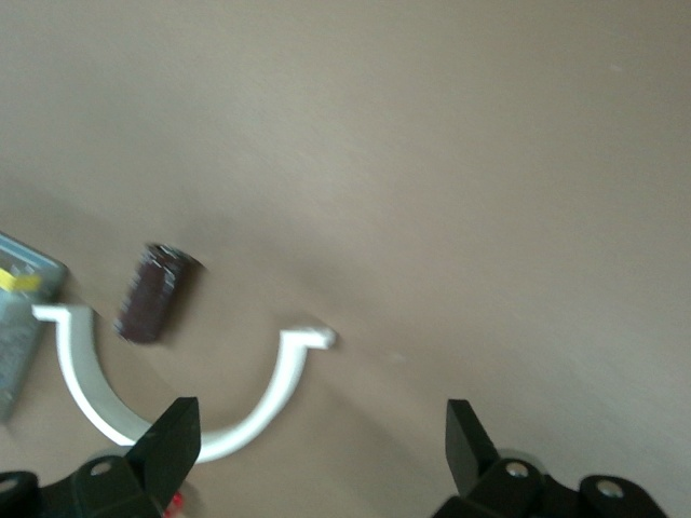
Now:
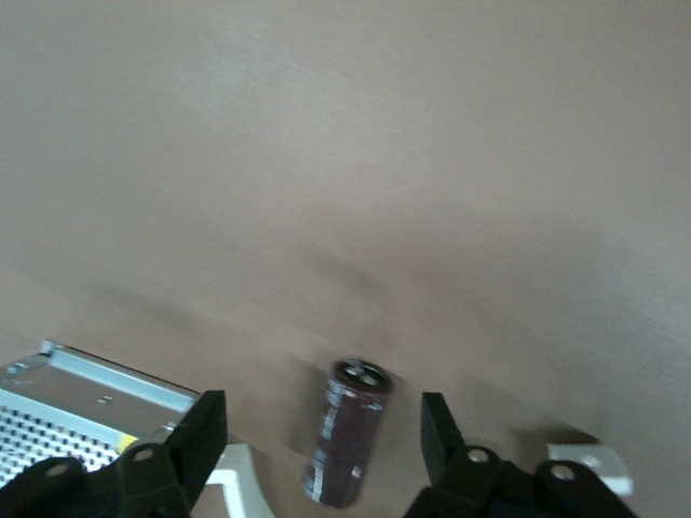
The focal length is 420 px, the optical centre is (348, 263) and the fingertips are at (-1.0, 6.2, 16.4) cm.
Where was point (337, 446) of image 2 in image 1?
[140, 295]
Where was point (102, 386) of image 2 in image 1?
out of view
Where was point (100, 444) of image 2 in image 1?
out of view
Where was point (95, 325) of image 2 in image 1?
out of view
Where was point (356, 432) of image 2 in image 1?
[157, 288]
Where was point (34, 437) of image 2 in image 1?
out of view
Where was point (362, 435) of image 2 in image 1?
[160, 290]
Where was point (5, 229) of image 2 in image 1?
out of view
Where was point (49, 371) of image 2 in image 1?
out of view
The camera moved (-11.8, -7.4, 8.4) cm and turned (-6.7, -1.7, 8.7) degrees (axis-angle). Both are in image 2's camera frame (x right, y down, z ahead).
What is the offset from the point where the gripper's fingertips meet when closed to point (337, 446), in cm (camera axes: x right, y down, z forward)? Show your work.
Same point in image 1: (140, 295)
Lens distortion: small
Without the rotation = (140, 295) rotated by (6.7, 1.7, -8.7) degrees = (160, 275)
Shift in x = 160 − 337 = -177 px
Pixels from centre = 160 − 348 = -188 px
Depth = (focal length × move right − pixels from centre × move ahead) ÷ shift = (420 × (-11.8) − (-188) × 8.4) ÷ (-177) = (-4956 − (-1579.2)) ÷ (-177) = -3376.8 ÷ (-177) = 19.1 cm
Right of the camera = (x − centre x) × depth ÷ focal length = (337 − 348) × 19.1 ÷ 420 = -0.5 cm
Down from the camera = (y − centre y) × depth ÷ focal length = (446 − 263) × 19.1 ÷ 420 = 8.3 cm
From the fingertips = (right, down, depth) − fingertips = (-0.5, 8.3, 19.1) − (-1.0, 6.2, 16.4) = (0.5, 2.1, 2.7) cm
Between the fingers? no
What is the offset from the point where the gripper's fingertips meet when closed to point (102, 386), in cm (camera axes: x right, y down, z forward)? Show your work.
Same point in image 1: out of view, so can't triangulate
Estimated depth ≈ 21.4 cm
Right of the camera ≈ -12.7 cm
Down from the camera ≈ 6.4 cm
From the fingertips = (right, down, depth) − fingertips = (-12.7, 6.4, 21.4) − (-1.0, 6.2, 16.4) = (-11.7, 0.2, 5.0) cm
Between the fingers? no
